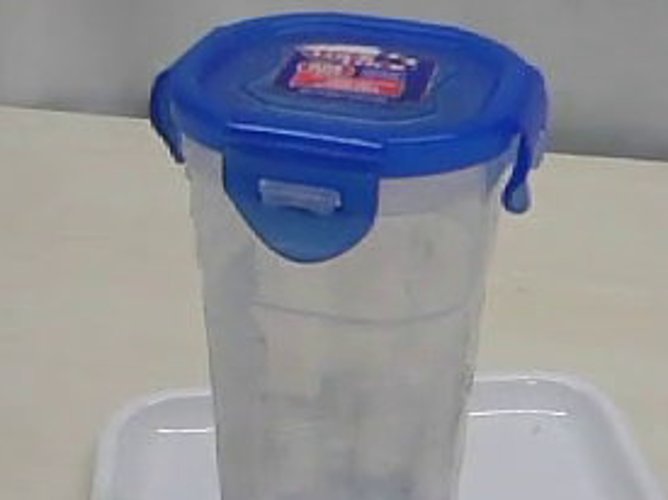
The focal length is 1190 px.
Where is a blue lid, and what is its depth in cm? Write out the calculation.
Pixel: (319, 105)
Endpoints: (163, 138), (542, 138)
Apparent size = 542 - 163 = 379 px
True size ~ 8.8 cm
Distance = focal length * true size / apparent size = 1190 * 8.8 / 379 = 27.6 cm
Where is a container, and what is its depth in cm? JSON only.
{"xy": [358, 151], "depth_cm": 24.8}
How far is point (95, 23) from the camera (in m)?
0.71
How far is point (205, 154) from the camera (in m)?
0.26
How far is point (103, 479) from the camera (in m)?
0.42
